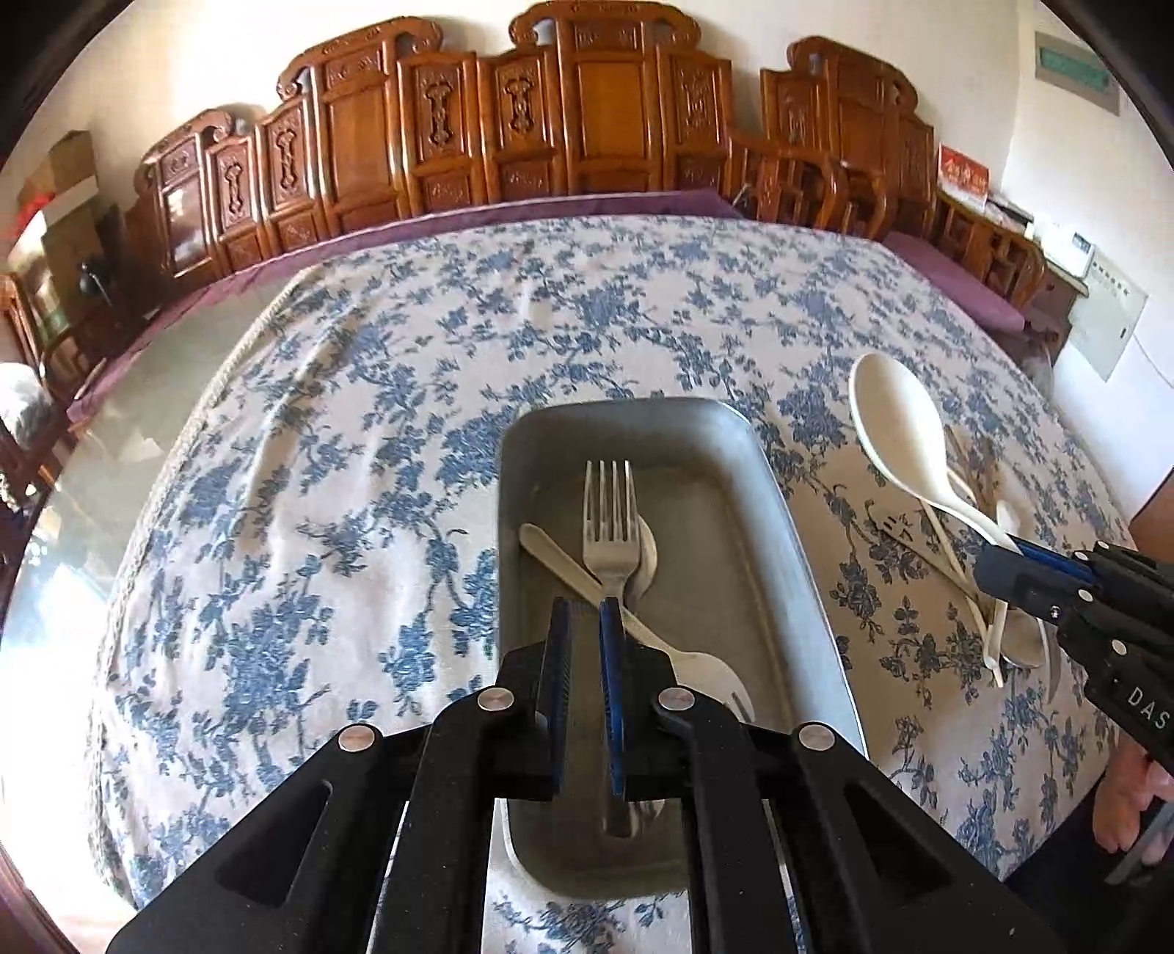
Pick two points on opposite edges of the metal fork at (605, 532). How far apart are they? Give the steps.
Real size ≈ 2.7 cm
Opposite edges: (582, 532), (638, 532)
Size in the image = 638 − 582 = 56 px
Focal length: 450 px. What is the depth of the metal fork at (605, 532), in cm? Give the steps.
Distance = focal length × real size / size in the image = 450 × 2.7 / 56 = 21.7 cm
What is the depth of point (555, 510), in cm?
24.7
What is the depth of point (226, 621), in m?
0.200
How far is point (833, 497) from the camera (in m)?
0.251
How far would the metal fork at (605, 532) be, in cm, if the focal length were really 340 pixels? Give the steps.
Distance = focal length × real size / size in the image = 340 × 2.7 / 56 = 16.4 cm
